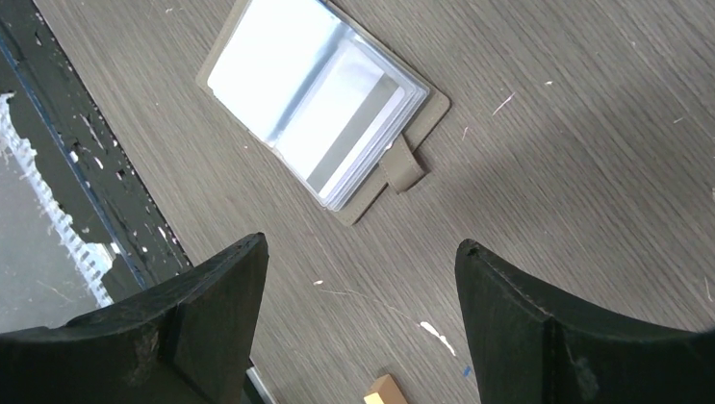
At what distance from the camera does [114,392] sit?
6.3cm

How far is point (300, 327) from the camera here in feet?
1.017

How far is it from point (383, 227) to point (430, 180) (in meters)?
0.044

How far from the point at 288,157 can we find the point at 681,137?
21.9cm

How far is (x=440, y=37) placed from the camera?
23.7 cm

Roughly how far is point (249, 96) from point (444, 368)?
22.1cm

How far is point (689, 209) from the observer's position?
7.87 inches

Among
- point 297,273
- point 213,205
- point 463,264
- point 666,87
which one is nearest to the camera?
point 463,264

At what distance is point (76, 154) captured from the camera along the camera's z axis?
15.16 inches

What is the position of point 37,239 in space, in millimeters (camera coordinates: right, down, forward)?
(-324, 37, 425)

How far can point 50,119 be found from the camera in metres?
0.392

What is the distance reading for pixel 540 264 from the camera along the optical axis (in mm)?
233

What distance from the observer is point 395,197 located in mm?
263

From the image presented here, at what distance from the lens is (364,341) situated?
0.290 meters

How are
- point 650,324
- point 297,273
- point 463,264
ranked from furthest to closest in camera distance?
1. point 297,273
2. point 463,264
3. point 650,324

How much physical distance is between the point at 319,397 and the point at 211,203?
0.170 meters

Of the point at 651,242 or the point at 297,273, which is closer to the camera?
the point at 651,242

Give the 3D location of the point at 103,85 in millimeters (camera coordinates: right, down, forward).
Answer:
(-217, -100, 357)

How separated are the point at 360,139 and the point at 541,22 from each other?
117 millimetres

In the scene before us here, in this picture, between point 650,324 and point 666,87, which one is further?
point 666,87

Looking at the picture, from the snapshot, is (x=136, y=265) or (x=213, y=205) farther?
(x=136, y=265)

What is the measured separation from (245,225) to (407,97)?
159mm

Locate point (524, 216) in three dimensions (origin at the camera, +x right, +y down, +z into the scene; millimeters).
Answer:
(95, 8, 233)
